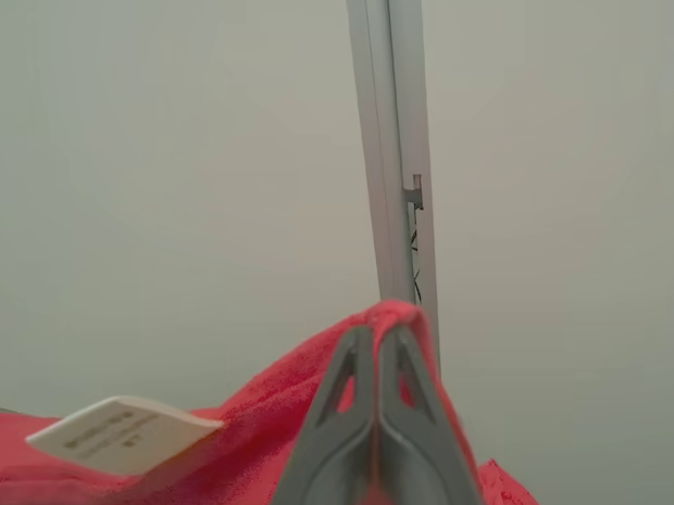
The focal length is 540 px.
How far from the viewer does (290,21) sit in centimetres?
53.0

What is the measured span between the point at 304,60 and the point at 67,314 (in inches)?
23.18

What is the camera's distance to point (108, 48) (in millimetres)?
649

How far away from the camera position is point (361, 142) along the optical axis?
0.534 meters

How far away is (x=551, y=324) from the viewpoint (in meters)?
0.495

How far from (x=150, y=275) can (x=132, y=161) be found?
6.03 inches

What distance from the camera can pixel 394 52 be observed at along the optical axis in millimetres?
497

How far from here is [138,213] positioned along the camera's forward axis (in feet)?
2.345

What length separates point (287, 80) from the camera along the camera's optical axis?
55.1 centimetres

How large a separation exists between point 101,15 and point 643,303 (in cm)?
64.2

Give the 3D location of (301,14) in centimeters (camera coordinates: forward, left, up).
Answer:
(52.2, 3.3, 22.2)

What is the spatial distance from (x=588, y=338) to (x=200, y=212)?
1.489 ft

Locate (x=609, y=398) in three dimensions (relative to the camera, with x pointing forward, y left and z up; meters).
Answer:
(0.488, -0.258, -0.138)

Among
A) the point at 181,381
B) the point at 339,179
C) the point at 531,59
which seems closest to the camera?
the point at 531,59

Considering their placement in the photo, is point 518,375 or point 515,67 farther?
point 518,375

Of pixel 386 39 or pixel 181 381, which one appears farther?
pixel 181 381

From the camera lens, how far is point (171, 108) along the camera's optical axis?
0.632 m

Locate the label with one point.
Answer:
(120, 432)
